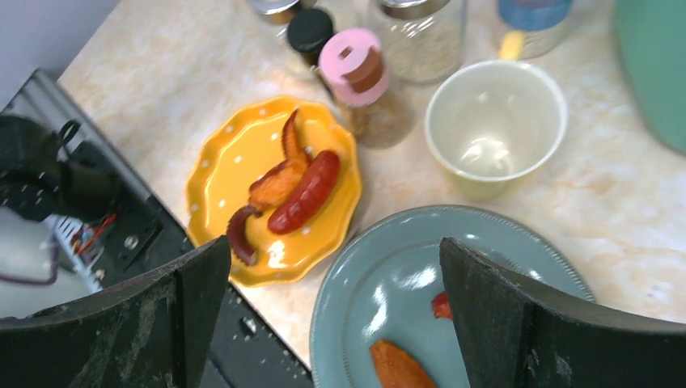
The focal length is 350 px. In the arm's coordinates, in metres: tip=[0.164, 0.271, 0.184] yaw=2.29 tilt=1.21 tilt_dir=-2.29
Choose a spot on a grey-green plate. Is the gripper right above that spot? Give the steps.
Grey-green plate: pixel (382, 284)
Spot straight below the gripper: (399, 278)
Error right in the image ≈ -0.014 m
Error up in the image ≈ -0.006 m
Image right, in the arm's axes = (cos(yaw), sin(yaw)) = (cos(2.29), sin(2.29)) = (-0.659, 0.752)
Image up, in the arm's axes = (-sin(yaw), cos(yaw)) = (-0.752, -0.659)
Move = error right × image right + error up × image up = -0.014 × (-0.659, 0.752) + (-0.006) × (-0.752, -0.659) = (0.014, -0.007) m
Target = tip + move = (0.164, 0.271) + (0.014, -0.007) = (0.178, 0.264) m
Distance to move = √(0.014² + (-0.007)²) = 0.016 m
Lined up (within 0.02 m)? 0.016 < 0.02, so yes
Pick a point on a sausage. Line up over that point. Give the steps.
Sausage: pixel (303, 204)
Spot straight below the gripper: (399, 278)
Error right in the image ≈ -0.079 m
Error up in the image ≈ 0.065 m
Image right, in the arm's axes = (cos(yaw), sin(yaw)) = (cos(2.29), sin(2.29)) = (-0.659, 0.752)
Image up, in the arm's axes = (-sin(yaw), cos(yaw)) = (-0.752, -0.659)
Move = error right × image right + error up × image up = -0.079 × (-0.659, 0.752) + 0.065 × (-0.752, -0.659) = (0.003, -0.102) m
Target = tip + move = (0.164, 0.271) + (0.003, -0.102) = (0.167, 0.169) m
Distance to move = √(0.003² + (-0.102)²) = 0.102 m
Already lined up (within 0.02 m)? 0.102 ≥ 0.02, so no
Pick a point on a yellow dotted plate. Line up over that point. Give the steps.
Yellow dotted plate: pixel (241, 153)
Spot straight below the gripper: (399, 278)
Error right in the image ≈ -0.166 m
Error up in the image ≈ 0.137 m
Image right, in the arm's axes = (cos(yaw), sin(yaw)) = (cos(2.29), sin(2.29)) = (-0.659, 0.752)
Image up, in the arm's axes = (-sin(yaw), cos(yaw)) = (-0.752, -0.659)
Move = error right × image right + error up × image up = -0.166 × (-0.659, 0.752) + 0.137 × (-0.752, -0.659) = (0.006, -0.215) m
Target = tip + move = (0.164, 0.271) + (0.006, -0.215) = (0.170, 0.056) m
Distance to move = √(0.006² + (-0.215)²) = 0.215 m
Already lined up (within 0.02 m)? 0.215 ≥ 0.02, so no
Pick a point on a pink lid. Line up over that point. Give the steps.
Pink lid: pixel (353, 70)
Spot straight below the gripper: (399, 278)
Error right in the image ≈ -0.008 m
Error up in the image ≈ 0.135 m
Image right, in the arm's axes = (cos(yaw), sin(yaw)) = (cos(2.29), sin(2.29)) = (-0.659, 0.752)
Image up, in the arm's axes = (-sin(yaw), cos(yaw)) = (-0.752, -0.659)
Move = error right × image right + error up × image up = -0.008 × (-0.659, 0.752) + 0.135 × (-0.752, -0.659) = (-0.096, -0.095) m
Target = tip + move = (0.164, 0.271) + (-0.096, -0.095) = (0.068, 0.176) m
Distance to move = √((-0.096)² + (-0.095)²) = 0.135 m
Already lined up (within 0.02 m)? 0.135 ≥ 0.02, so no
